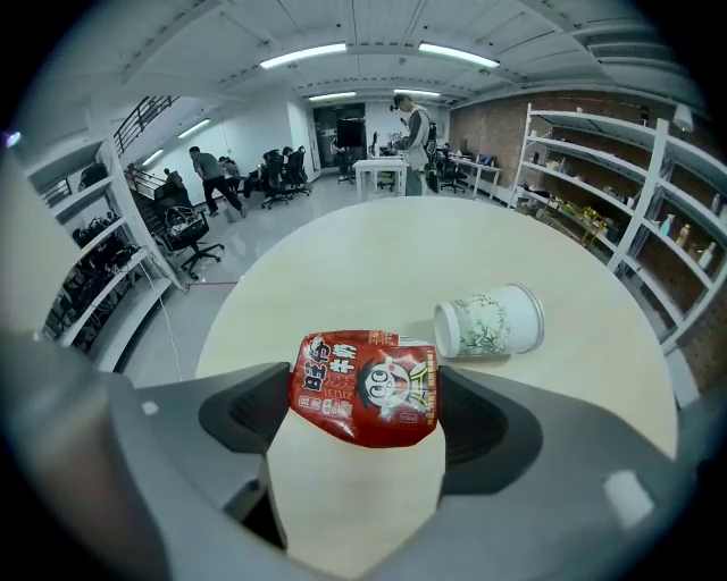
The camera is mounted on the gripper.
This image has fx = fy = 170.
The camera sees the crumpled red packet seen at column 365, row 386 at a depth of 8.3 centimeters.
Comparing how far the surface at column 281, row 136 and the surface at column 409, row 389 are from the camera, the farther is the surface at column 281, row 136.
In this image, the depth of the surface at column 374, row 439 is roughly 6.9 centimeters.
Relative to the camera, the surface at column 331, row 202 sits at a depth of 316.3 centimeters.
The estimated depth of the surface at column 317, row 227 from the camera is 41.9 centimeters.
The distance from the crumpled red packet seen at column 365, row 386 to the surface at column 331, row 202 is 356.8 centimeters.
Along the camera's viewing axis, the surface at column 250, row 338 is 19.6 centimeters out.
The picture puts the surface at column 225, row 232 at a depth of 256.3 centimeters.
